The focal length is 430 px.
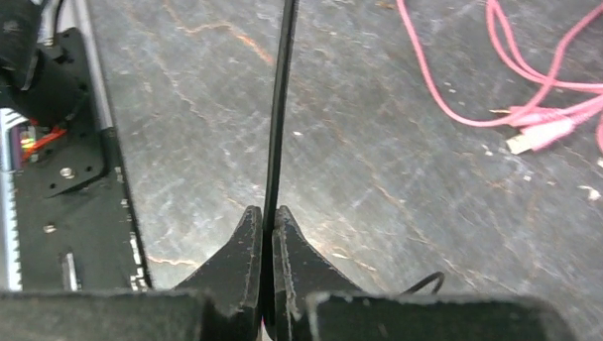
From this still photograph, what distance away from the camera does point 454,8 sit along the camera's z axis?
387 mm

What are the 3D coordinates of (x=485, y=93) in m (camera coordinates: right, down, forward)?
(0.147, -0.062, 0.352)

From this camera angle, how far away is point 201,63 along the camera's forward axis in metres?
0.422

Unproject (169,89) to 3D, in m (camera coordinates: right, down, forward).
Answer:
(-0.132, -0.081, 0.418)

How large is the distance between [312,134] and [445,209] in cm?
12.2

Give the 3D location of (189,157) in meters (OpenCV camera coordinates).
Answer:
(-0.102, -0.012, 0.385)

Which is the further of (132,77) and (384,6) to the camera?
(132,77)

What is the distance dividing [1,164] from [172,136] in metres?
0.194

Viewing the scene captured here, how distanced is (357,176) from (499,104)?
125 mm

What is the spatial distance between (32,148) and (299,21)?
0.950 feet

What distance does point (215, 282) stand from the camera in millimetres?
82

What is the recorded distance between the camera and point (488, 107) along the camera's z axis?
13.68 inches

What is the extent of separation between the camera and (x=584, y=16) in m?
0.360

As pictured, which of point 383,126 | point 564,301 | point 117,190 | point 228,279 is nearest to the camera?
point 228,279

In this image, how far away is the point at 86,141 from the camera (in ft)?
1.321

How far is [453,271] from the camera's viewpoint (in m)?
0.309

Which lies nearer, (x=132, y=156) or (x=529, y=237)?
(x=529, y=237)

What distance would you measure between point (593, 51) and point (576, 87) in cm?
5.7

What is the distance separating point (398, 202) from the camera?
33.4 cm

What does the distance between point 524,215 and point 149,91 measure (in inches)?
13.70

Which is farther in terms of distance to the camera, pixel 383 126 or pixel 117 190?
pixel 117 190

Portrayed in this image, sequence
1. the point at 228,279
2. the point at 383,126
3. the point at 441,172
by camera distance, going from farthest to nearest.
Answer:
1. the point at 383,126
2. the point at 441,172
3. the point at 228,279

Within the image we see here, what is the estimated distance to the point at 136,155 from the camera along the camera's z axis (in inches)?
15.65
